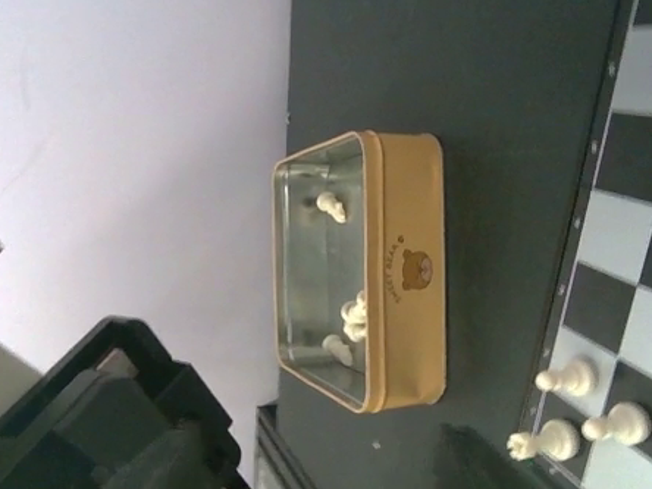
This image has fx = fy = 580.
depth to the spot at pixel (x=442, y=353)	0.372 m.
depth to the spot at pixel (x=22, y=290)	0.639 m.
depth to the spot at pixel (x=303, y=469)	0.628 m.
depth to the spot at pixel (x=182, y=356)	0.726 m.
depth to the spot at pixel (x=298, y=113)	0.618 m.
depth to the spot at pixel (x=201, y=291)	0.719 m.
